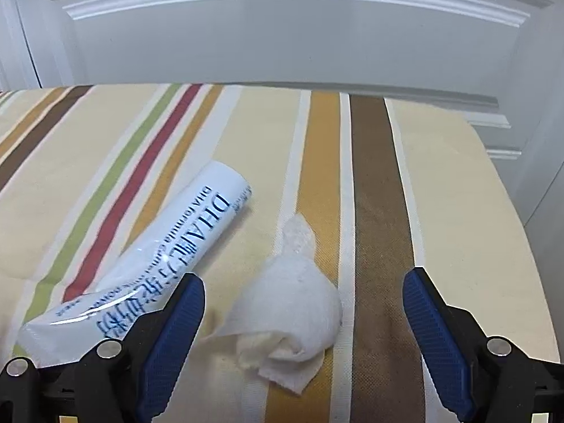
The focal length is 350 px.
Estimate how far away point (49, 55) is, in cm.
36.7
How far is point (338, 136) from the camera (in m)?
0.238
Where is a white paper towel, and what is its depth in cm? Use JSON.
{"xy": [284, 320], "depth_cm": 10.5}
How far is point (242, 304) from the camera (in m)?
0.115
